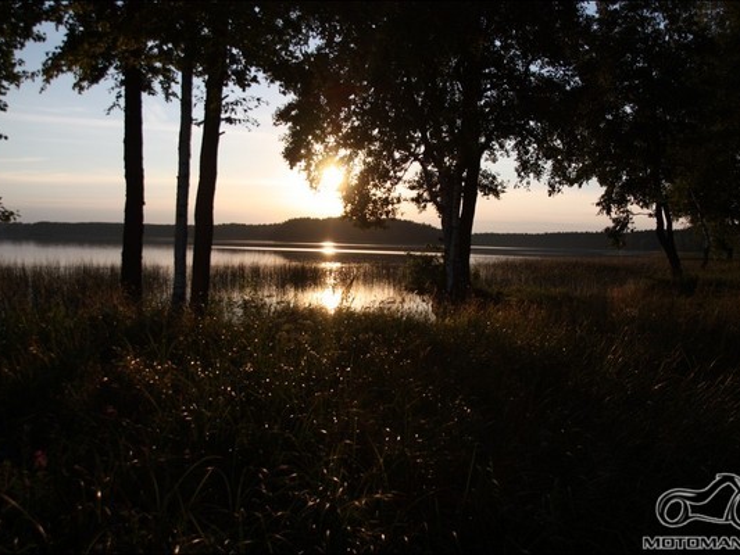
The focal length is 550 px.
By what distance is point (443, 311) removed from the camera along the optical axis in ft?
41.6

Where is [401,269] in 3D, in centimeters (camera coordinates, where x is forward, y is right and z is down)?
(3766, 219, -51)

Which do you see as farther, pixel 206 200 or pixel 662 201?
pixel 662 201

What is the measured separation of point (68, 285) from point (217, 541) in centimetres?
2097

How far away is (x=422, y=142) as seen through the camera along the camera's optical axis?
67.1 feet

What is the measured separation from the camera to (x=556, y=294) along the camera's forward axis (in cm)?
2348

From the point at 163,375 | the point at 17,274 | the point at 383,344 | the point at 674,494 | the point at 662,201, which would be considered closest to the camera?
the point at 674,494

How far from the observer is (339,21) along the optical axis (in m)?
11.1

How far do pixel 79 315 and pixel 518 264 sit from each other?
44.1m

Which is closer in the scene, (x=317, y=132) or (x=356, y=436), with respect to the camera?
(x=356, y=436)

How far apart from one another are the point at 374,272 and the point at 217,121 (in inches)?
973

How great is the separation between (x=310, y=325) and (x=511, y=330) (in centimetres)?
340

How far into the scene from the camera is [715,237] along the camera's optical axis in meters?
50.2

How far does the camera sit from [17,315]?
7757 mm

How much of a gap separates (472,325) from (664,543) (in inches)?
219

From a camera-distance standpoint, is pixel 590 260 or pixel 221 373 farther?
pixel 590 260

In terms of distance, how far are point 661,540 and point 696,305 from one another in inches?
477

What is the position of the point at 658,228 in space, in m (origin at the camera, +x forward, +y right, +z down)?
(32.76, 17.21, -2.93)

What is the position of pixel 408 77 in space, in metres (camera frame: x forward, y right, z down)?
(17.47, 1.23, -6.33)

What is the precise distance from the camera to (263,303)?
8994 millimetres

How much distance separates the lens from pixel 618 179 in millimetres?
30885

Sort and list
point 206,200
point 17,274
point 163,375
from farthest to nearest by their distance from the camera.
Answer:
point 17,274
point 206,200
point 163,375

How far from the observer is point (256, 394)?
5.32m
